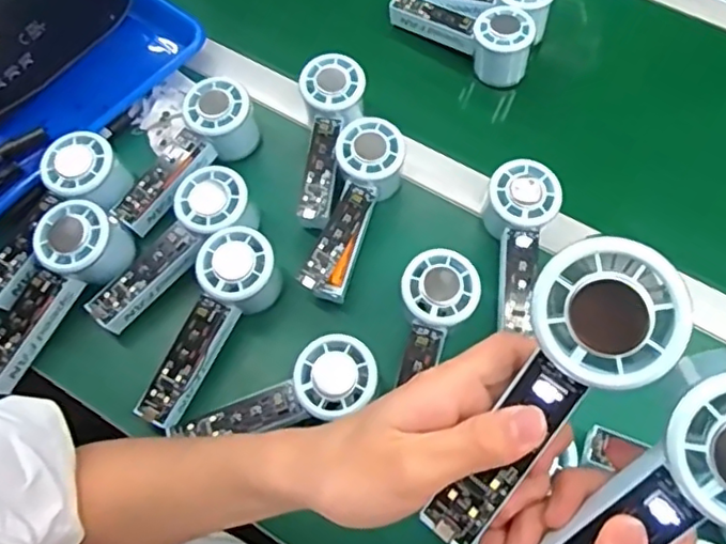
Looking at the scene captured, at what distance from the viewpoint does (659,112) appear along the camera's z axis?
98.2 centimetres

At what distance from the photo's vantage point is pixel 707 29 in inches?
35.39

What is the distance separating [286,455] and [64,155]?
0.35 metres

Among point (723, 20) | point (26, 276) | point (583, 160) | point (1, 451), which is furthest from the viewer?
point (583, 160)

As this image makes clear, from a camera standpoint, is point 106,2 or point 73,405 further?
point 106,2

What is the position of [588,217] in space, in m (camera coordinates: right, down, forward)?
(0.389, -0.097, 1.084)

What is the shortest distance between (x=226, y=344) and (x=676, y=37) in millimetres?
817

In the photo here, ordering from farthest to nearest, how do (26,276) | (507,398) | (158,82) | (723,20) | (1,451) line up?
(723,20), (158,82), (26,276), (1,451), (507,398)

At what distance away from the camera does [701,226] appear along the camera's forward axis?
1.01 meters

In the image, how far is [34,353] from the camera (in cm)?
51.2

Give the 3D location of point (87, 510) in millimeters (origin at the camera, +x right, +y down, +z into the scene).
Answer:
(-150, 127, 376)

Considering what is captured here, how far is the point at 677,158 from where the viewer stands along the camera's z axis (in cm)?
99.8

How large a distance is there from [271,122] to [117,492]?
1.127ft

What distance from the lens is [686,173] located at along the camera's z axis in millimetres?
1000

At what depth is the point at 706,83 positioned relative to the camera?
936mm

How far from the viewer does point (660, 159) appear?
100.9 centimetres

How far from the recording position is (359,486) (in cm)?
27.2

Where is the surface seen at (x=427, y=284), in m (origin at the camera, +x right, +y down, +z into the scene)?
(0.048, 0.007, 0.478)

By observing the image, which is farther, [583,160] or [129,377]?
[583,160]

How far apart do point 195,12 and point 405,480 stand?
1.53 meters

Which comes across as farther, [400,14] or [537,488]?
[400,14]

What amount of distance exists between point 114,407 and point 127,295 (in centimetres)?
10.6

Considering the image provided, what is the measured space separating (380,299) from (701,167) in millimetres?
708
